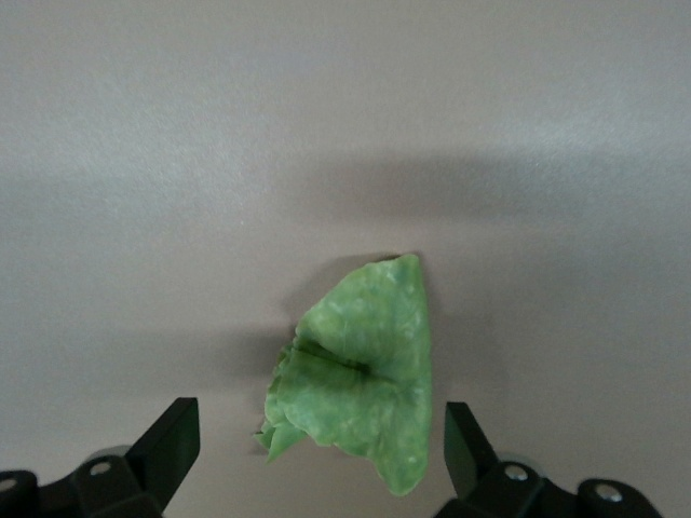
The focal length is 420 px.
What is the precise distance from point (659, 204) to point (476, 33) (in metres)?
0.127

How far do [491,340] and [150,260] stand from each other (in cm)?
18.4

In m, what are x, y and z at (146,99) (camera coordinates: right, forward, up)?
(-0.095, 0.195, 0.077)

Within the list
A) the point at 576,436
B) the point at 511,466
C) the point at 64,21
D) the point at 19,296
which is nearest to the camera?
the point at 511,466

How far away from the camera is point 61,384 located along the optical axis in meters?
0.222

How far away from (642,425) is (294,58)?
274 mm

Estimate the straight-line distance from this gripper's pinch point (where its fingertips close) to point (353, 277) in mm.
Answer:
66

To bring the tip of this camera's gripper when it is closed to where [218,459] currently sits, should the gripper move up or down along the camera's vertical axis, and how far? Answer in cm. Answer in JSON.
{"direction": "down", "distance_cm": 4.8}

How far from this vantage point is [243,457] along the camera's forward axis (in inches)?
9.29

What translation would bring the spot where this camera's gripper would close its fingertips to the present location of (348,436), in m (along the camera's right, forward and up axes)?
(0.010, 0.055, -0.029)

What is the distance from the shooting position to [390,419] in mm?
210

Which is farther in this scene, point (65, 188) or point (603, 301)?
point (603, 301)

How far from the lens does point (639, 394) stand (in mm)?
234

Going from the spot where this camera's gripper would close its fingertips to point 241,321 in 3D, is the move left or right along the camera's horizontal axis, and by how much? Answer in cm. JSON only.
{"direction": "left", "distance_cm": 4.6}

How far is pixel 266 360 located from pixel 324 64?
15.2 centimetres

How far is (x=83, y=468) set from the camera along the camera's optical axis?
0.105 meters

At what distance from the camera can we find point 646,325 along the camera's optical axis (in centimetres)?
22.6

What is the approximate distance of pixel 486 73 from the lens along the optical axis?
19.7 cm

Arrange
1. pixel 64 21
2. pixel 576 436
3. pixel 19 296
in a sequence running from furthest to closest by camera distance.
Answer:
pixel 576 436 > pixel 19 296 > pixel 64 21

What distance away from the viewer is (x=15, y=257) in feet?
0.681

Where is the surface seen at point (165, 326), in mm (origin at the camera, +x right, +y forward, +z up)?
(-96, 218, -33)

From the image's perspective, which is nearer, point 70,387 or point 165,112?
point 165,112

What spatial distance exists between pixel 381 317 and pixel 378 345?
0.050 feet

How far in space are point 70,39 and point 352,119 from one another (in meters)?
0.133

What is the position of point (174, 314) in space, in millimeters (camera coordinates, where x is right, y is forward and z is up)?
(-91, 217, -26)

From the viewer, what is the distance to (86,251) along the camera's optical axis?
208mm
